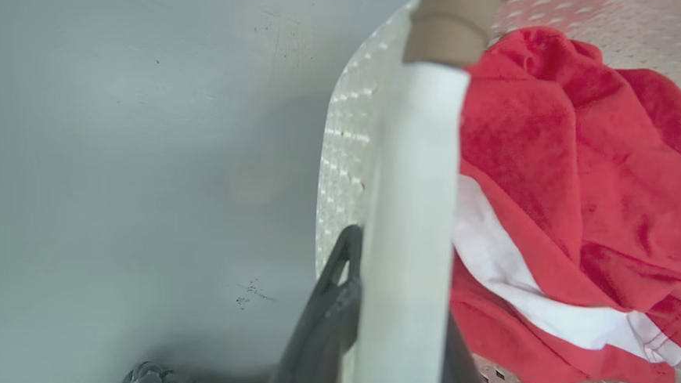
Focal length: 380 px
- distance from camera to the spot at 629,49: 20.2cm
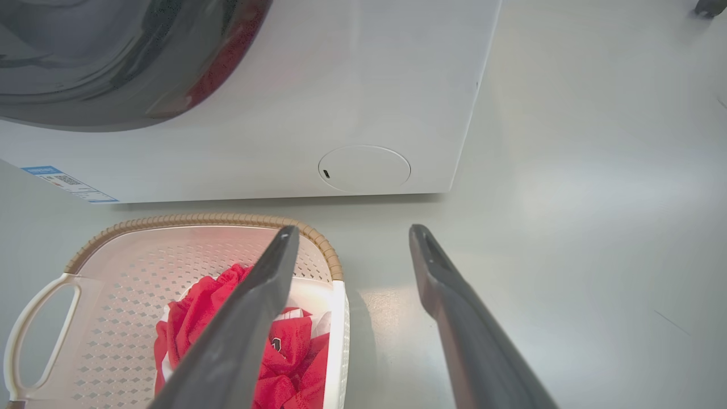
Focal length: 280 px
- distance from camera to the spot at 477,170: 42.6cm
